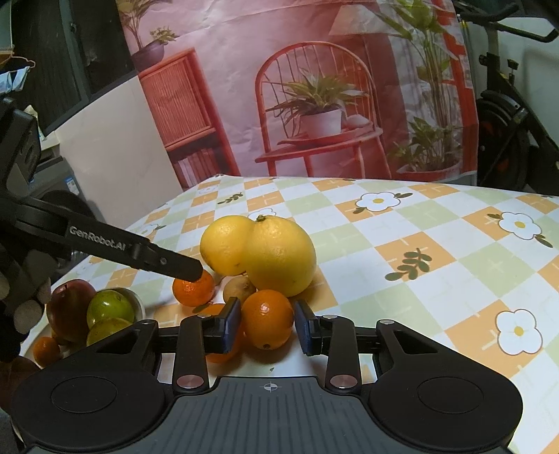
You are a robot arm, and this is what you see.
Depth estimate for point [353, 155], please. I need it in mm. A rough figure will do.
821
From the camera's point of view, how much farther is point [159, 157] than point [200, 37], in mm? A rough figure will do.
462
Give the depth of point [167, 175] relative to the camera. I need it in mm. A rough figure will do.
1098
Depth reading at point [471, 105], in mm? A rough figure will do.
694
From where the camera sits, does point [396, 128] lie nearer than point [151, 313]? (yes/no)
No
